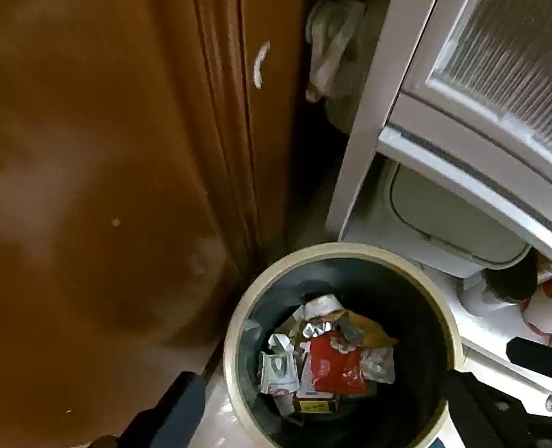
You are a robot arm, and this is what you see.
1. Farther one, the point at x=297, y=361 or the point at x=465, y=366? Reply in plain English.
Of the pair the point at x=297, y=361 and the point at x=465, y=366, the one farther out is the point at x=465, y=366.
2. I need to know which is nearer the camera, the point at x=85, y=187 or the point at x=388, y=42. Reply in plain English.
In this photo, of the point at x=85, y=187 and the point at x=388, y=42, the one closer to the camera is the point at x=85, y=187.
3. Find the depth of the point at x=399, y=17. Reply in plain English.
Seen from the camera, the point at x=399, y=17 lies at a depth of 14 centimeters.
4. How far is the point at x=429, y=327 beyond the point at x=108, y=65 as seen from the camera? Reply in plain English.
Measured from the camera, the point at x=429, y=327 sits behind the point at x=108, y=65 by 24 centimeters.
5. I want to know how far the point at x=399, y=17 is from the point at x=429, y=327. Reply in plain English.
In the real scene, the point at x=399, y=17 and the point at x=429, y=327 are separated by 31 centimeters, point to point.
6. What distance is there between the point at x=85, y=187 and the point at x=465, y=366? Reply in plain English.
A string stretched from the point at x=85, y=187 to the point at x=465, y=366 would measure 62 centimeters.
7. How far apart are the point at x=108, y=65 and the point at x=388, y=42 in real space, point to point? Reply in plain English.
The segment joining the point at x=108, y=65 and the point at x=388, y=42 has a length of 13 centimeters.
